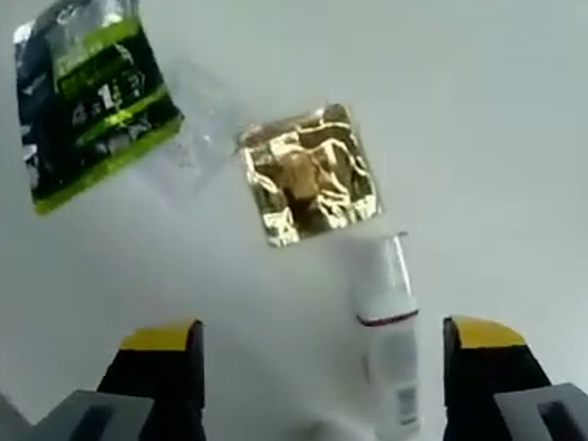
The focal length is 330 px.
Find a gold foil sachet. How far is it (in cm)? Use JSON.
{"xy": [308, 177], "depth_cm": 17.1}
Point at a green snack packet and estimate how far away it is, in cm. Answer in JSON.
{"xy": [96, 104], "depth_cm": 16.1}
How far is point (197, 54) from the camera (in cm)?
17.3
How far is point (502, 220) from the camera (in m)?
0.180
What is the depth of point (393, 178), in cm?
17.6
